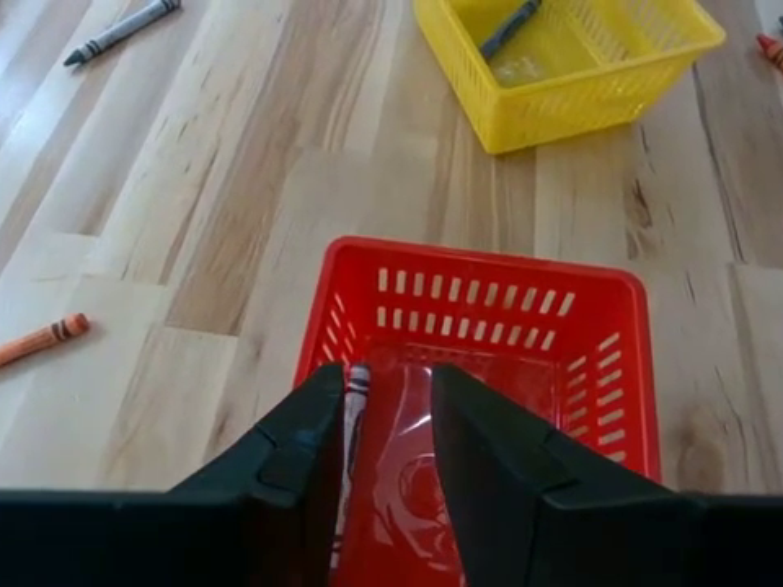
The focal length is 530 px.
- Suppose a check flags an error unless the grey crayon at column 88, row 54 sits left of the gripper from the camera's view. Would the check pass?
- yes
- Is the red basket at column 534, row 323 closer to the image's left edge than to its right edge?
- no
